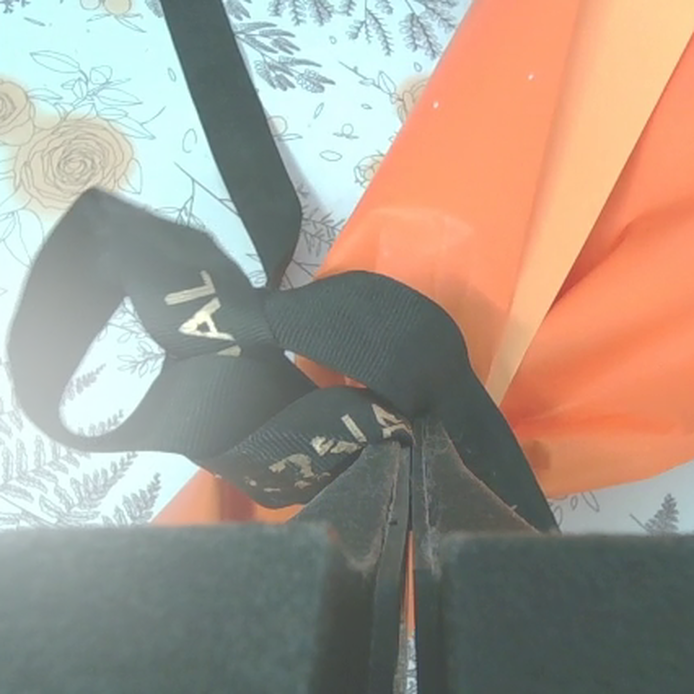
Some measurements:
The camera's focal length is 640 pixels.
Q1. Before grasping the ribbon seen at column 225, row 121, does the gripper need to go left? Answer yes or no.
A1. yes

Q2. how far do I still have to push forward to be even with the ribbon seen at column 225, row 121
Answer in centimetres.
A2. 14.9 centimetres

